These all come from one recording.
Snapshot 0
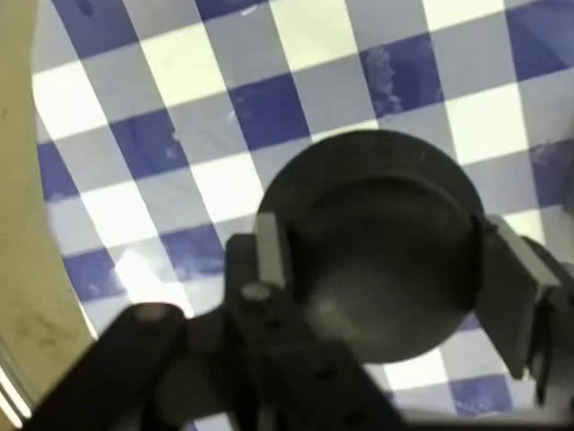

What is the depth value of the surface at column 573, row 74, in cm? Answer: roughly 38.1 centimetres
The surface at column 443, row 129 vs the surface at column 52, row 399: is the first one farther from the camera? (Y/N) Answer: Y
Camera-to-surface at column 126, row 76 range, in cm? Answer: roughly 39.9 centimetres
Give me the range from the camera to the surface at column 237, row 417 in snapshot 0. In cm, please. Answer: roughly 12.3 centimetres
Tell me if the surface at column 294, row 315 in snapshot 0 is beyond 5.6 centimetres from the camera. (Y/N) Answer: Y
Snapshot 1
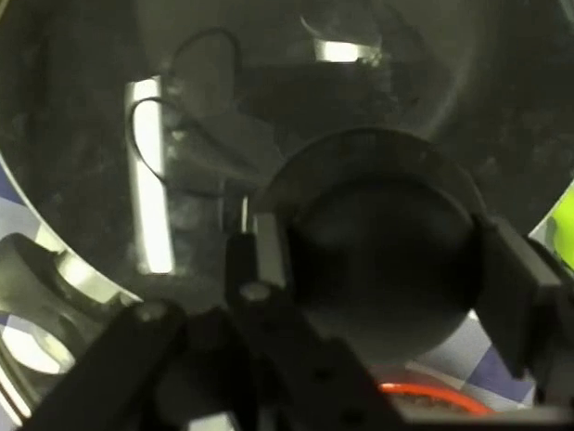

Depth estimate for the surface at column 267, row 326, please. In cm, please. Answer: roughly 11.7 centimetres
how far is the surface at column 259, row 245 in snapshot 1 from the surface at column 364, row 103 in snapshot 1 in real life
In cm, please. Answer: roughly 6.6 centimetres
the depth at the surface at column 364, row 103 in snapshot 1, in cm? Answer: roughly 19.4 centimetres
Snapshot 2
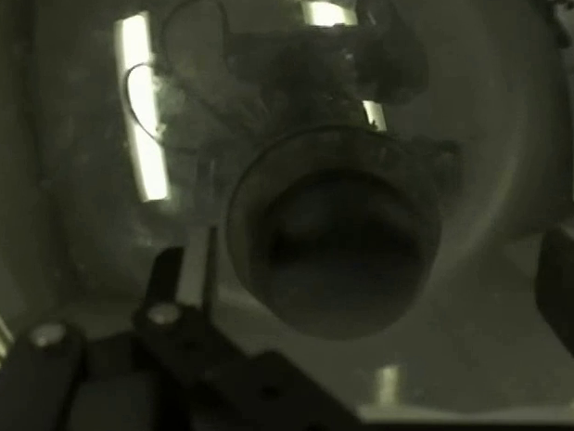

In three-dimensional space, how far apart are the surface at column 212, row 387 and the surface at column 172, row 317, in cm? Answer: roughly 2.4 centimetres
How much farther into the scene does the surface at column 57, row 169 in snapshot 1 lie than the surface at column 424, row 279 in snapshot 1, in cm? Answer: roughly 5.1 centimetres
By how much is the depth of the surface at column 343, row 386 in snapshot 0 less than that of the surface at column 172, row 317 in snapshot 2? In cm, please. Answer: 2.1 centimetres
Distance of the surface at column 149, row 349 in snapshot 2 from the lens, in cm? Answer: roughly 11.1 centimetres
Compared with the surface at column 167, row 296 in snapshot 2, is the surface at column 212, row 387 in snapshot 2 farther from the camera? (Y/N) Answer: N
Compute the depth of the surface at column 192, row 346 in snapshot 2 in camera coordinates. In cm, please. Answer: roughly 11.1 centimetres
